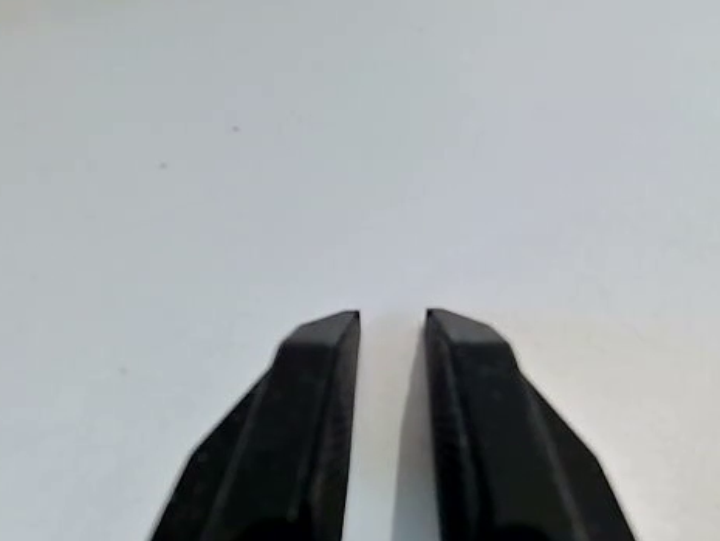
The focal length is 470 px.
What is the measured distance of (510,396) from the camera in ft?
0.216

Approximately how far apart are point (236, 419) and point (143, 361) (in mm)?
55

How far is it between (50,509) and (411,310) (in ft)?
0.278

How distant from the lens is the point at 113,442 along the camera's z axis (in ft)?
0.331

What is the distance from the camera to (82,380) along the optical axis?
0.366 ft

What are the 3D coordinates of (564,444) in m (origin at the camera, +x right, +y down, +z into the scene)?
(0.028, 0.024, 0.062)

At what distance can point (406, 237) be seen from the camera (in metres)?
0.119

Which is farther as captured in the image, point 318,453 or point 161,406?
point 161,406

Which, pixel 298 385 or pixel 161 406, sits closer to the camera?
pixel 298 385

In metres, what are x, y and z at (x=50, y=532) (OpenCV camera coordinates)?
(-0.061, 0.052, 0.091)

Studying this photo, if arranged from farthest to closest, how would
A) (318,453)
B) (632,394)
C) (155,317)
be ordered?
(155,317) > (632,394) > (318,453)

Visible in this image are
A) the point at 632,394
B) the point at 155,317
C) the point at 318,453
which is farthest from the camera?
the point at 155,317

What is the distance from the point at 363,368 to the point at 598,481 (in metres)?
0.052

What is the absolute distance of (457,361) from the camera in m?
0.074

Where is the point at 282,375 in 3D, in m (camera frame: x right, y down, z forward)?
(-0.012, 0.016, 0.070)

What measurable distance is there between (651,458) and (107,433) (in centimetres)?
11.0

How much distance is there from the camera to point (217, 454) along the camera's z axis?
6.4 centimetres

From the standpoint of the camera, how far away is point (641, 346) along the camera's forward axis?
9.4 centimetres

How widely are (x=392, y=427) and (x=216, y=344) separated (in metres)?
0.047

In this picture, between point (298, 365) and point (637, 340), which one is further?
point (637, 340)

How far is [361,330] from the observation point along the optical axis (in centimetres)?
10.5

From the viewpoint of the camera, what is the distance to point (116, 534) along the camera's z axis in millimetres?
89

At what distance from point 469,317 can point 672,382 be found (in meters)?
0.041
